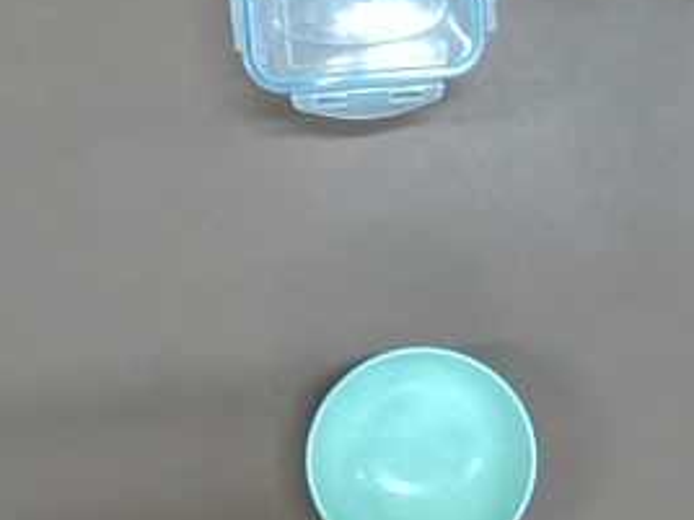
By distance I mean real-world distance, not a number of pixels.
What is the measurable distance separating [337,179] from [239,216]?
0.064 m

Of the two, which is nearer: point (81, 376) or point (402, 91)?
point (402, 91)

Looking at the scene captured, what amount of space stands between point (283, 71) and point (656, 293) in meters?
0.262

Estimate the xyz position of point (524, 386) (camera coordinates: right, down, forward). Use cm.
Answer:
(11.1, 8.0, 62.3)

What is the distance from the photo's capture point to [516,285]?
621mm

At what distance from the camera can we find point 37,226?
62.9cm

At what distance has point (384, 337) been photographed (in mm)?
625

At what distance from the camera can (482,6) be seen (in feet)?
1.807

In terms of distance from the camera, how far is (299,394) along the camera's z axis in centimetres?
62.8

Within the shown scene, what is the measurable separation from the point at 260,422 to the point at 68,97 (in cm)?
23.0

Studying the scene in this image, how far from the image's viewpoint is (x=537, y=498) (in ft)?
2.048

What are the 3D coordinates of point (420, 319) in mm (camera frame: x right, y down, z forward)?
(46, 38, 624)

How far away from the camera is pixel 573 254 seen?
0.619m

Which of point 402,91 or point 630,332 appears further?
point 630,332

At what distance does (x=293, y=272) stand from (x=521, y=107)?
0.171 meters

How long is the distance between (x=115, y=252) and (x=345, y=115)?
170 millimetres

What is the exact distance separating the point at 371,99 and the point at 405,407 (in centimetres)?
18.7

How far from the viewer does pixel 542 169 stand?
0.618 meters

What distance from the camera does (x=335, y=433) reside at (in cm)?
60.7

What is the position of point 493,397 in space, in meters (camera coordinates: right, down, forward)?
(0.088, 0.083, 0.597)
